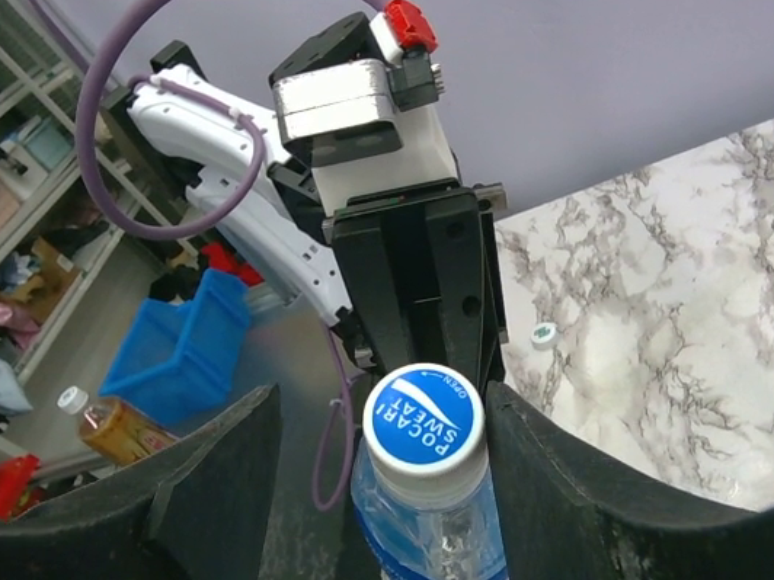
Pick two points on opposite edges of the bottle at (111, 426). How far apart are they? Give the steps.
Actual span: about 6.4 cm
Edge pixels: (96, 450), (126, 404)
Apparent span = sqrt((126 - 96)^2 + (450 - 404)^2) = 55 px
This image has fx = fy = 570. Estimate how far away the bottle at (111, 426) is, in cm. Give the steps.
Distance from the camera = focal length * actual span / apparent span = 570 * 6.4 / 55 = 66.3 cm
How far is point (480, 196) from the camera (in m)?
0.236
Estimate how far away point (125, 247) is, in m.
2.726
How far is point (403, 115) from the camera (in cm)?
22.2
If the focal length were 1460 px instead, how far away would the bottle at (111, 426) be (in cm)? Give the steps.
Distance from the camera = focal length * actual span / apparent span = 1460 * 6.4 / 55 = 169.9 cm
